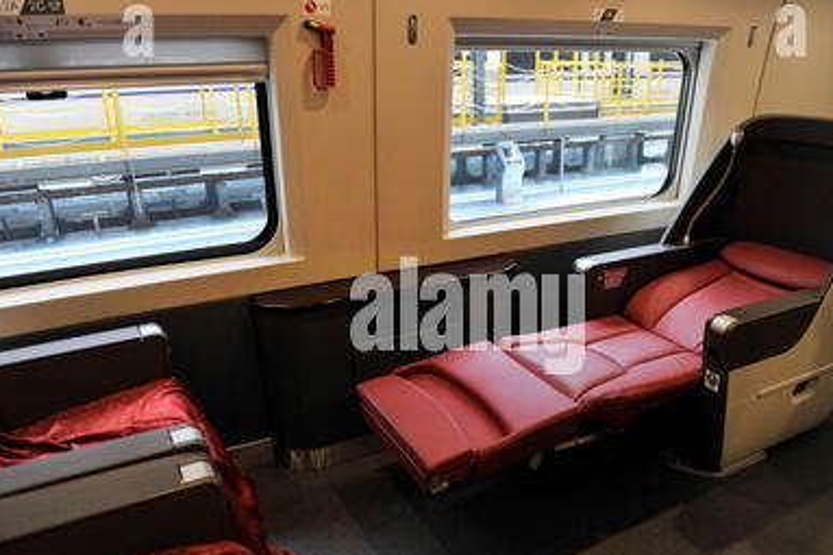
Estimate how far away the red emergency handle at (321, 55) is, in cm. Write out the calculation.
Endpoints: (317, 20), (329, 90)
Actual span ≈ 26.4 cm
Apparent span = √((329 − 317)² + (90 − 20)²) = 71 px
Focal length ≈ 640 px
Depth = focal length × actual span ÷ apparent span = 640 × 26.4 ÷ 71 = 238.0 cm
